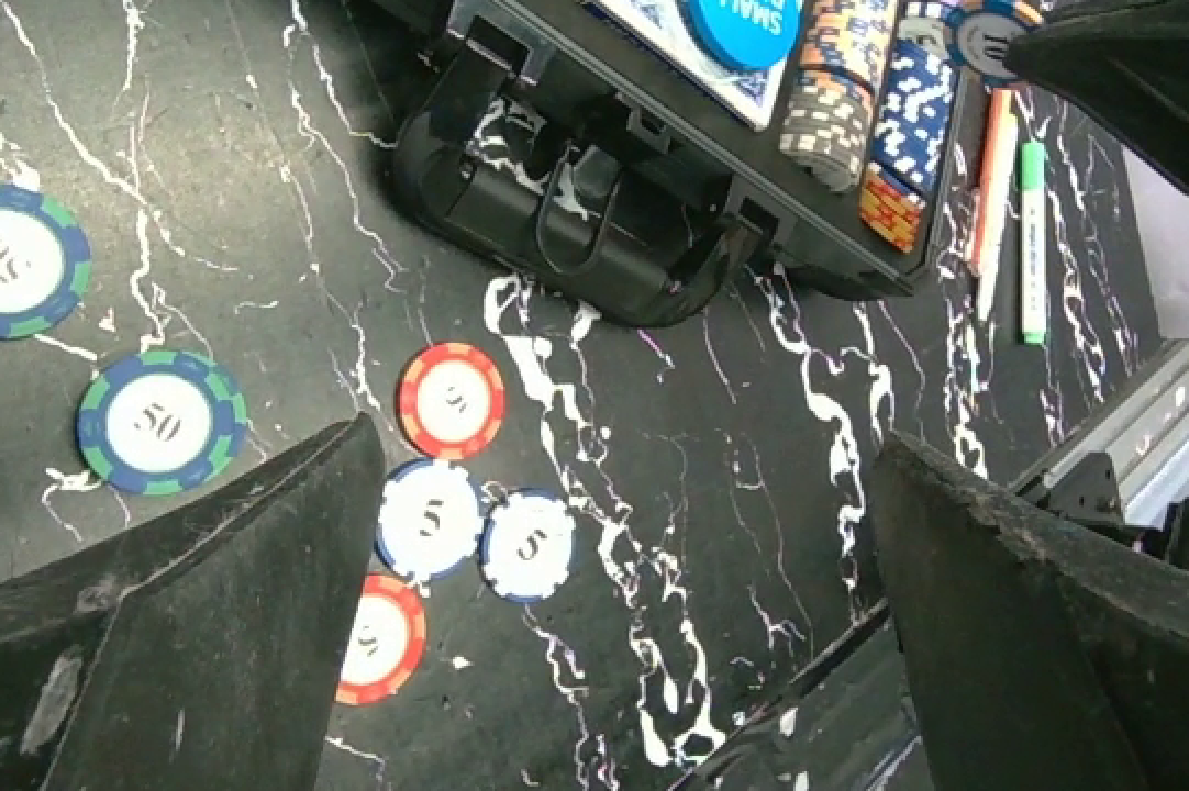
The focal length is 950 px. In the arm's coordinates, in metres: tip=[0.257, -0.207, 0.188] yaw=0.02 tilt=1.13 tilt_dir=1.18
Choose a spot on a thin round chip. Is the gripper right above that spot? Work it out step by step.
Thin round chip: at (161, 416)
Where the gripper would land: (244, 428)
Gap right in the picture ≈ -0.025 m
Gap up in the picture ≈ 0.002 m
Picture right, in the arm's axes = (cos(yaw), sin(yaw)) = (cos(0.02), sin(0.02)) = (1.000, 0.020)
Picture up, in the arm's axes = (-sin(yaw), cos(yaw)) = (-0.020, 1.000)
Move = gap right × picture right + gap up × picture up = -0.025 × (1.000, 0.020) + 0.002 × (-0.020, 1.000) = (-0.025, 0.002) m
New position = tip + move = (0.257, -0.207) + (-0.025, 0.002) = (0.232, -0.205) m
Length of the move = √((-0.025)² + 0.002²) = 0.025 m
Lined up (within 0.02 m)? 0.025 ≥ 0.02, so no
